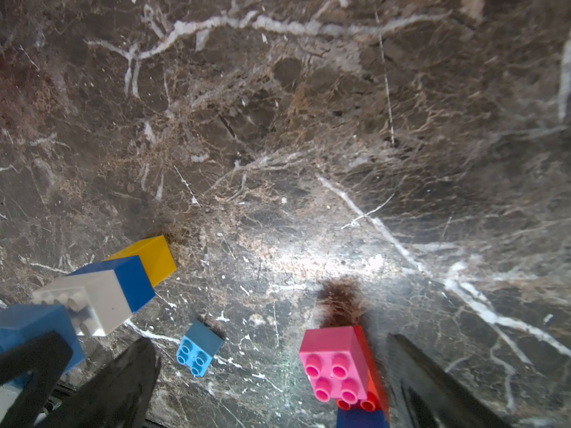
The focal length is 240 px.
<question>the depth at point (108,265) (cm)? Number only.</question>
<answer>16.1</answer>
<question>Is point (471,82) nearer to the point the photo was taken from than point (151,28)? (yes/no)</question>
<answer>Yes.</answer>
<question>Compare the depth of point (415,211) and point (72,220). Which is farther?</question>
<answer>point (72,220)</answer>
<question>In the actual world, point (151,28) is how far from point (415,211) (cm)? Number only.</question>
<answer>19.6</answer>
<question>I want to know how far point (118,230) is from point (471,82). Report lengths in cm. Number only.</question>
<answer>27.8</answer>
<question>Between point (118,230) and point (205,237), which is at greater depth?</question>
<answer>point (118,230)</answer>
